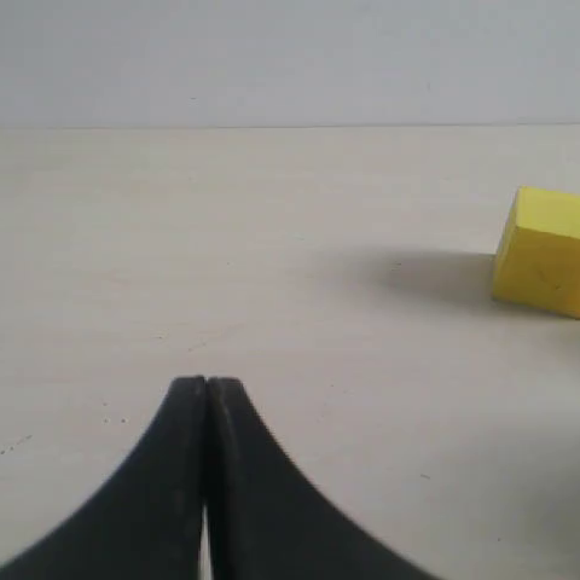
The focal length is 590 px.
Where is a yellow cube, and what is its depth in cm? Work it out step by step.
Position in the image: (546, 253)
Endpoints: (539, 310), (561, 192)
Span in the image = √((561 − 539)² + (310 − 192)²) = 120 px
Real span ≈ 8.2 cm
Distance from the camera = focal length × real span / span in the image = 590 × 8.2 / 120 = 40.3 cm
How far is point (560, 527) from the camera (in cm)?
28.1
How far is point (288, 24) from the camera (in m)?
0.602
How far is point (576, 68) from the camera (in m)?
0.626
